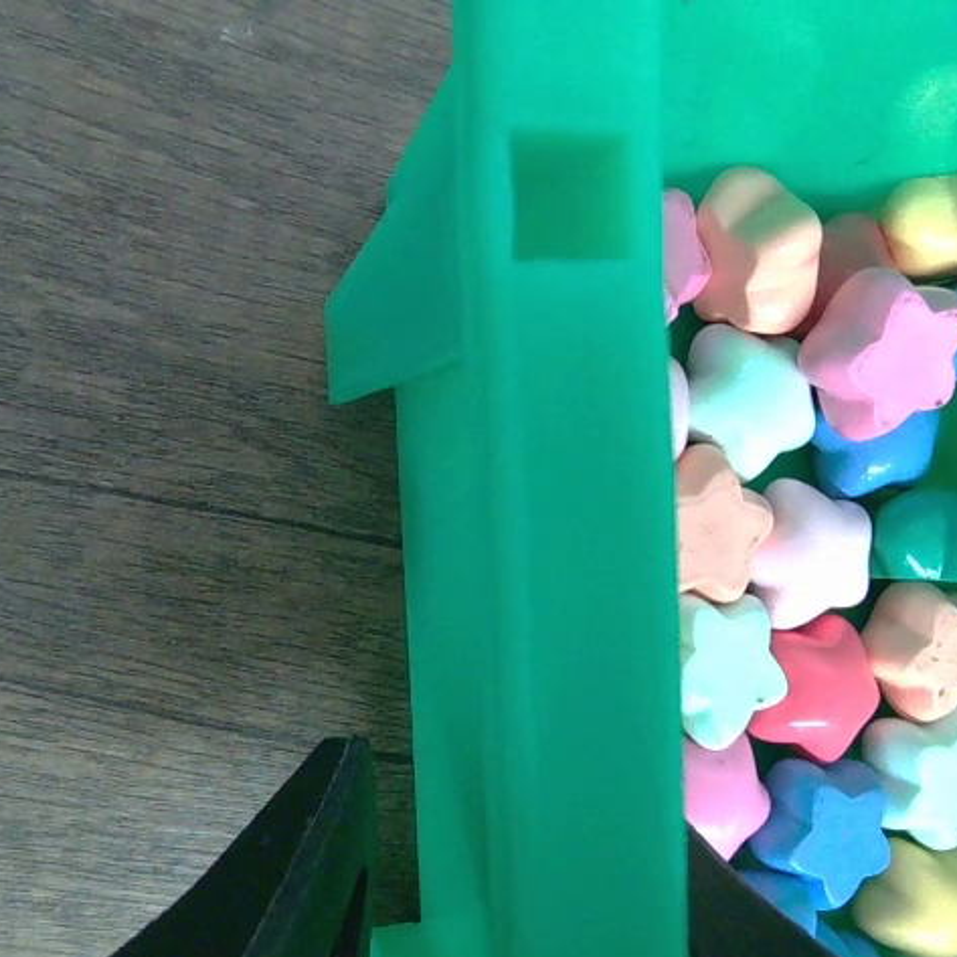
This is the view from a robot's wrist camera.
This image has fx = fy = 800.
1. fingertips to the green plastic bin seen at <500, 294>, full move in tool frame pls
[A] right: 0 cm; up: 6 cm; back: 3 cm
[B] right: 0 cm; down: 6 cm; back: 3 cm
A
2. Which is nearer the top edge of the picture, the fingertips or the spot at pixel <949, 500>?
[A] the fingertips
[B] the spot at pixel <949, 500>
B
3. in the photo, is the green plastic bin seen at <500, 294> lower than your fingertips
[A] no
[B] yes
A
